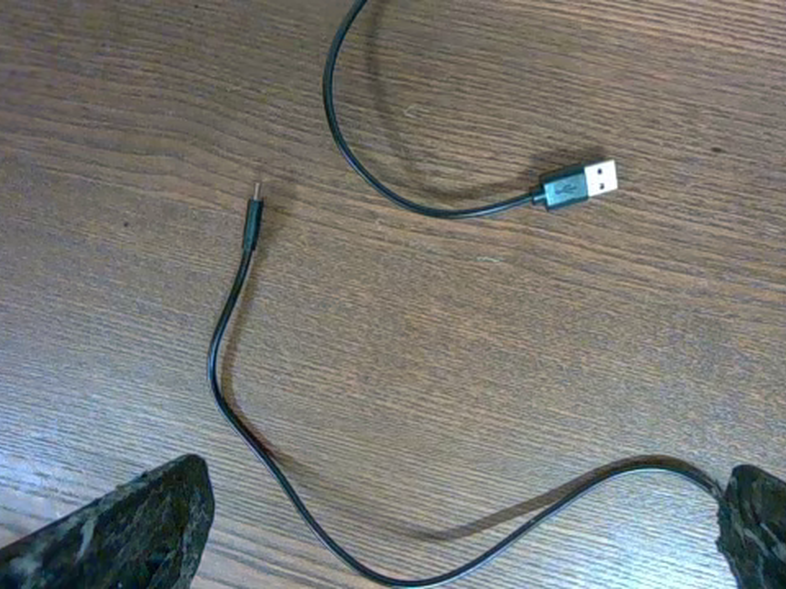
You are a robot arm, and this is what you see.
Up or down, and how much, to bring the fingers in line with the USB plug at (580, 182) in the wrist camera picture? Answer: 2.5 centimetres up
if the hand moves 20 centimetres straight ahead, does it still fall short of the USB plug at (580, 182)
Yes or no? Answer: no
Relative to the gripper, how far over to the left or right is the USB plug at (580, 182)? Answer: 4.1 centimetres to the right
